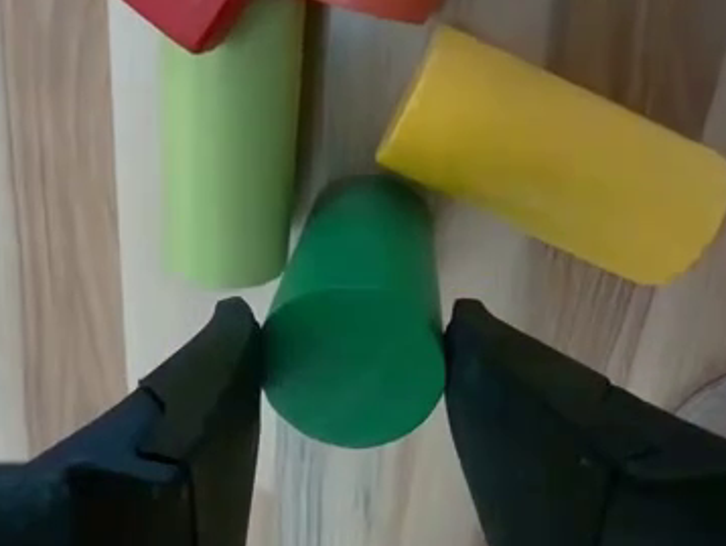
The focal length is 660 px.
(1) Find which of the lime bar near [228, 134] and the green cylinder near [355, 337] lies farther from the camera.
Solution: the lime bar
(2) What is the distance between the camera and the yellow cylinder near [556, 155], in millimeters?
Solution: roughly 116 mm
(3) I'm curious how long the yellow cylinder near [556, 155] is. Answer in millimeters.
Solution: roughly 60 mm
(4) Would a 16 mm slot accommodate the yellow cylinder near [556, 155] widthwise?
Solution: no
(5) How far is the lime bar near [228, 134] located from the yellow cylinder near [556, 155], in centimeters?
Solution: roughly 6.0 cm
